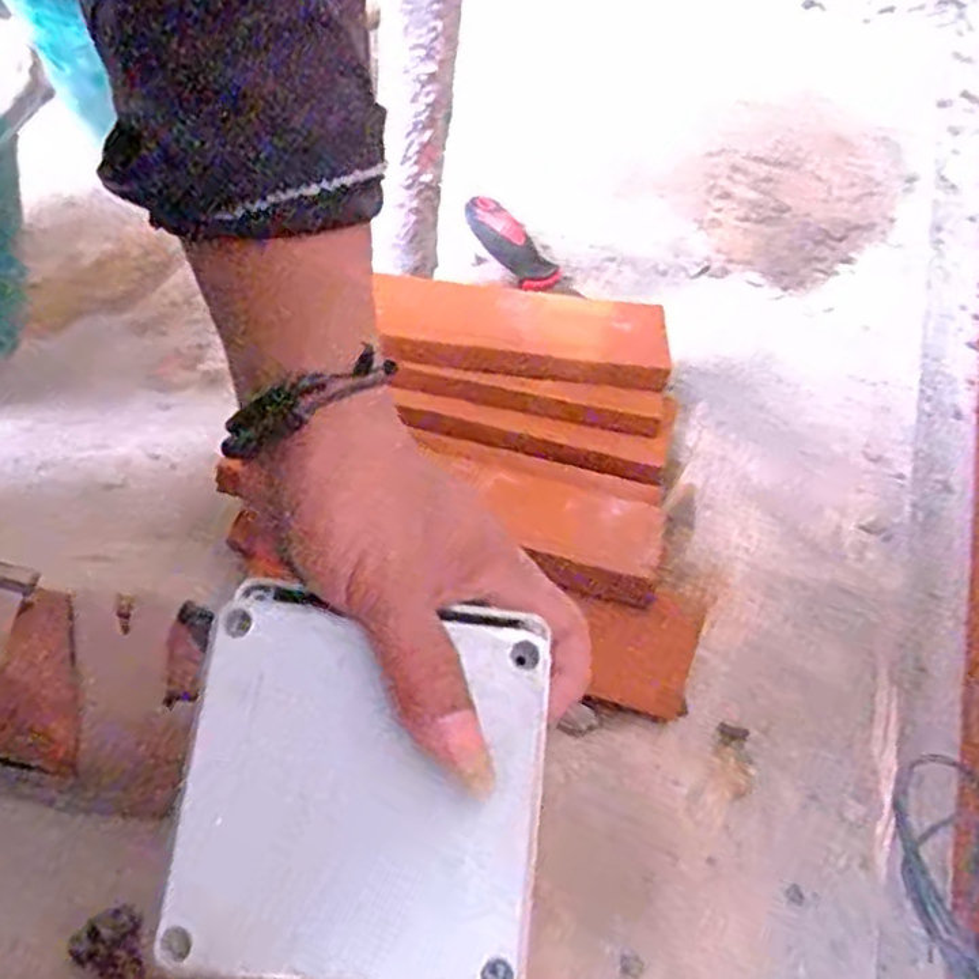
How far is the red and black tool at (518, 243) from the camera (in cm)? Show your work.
Edges: (468, 200), (552, 288)
True span across the view ~ 9.5 cm
Span in pixels = sqrt((552 - 468)**2 + (288 - 200)**2) = 122 px
Focal length ~ 900 px
Distance = focal length * true span / span in pixels = 900 * 9.5 / 122 = 70.1 cm
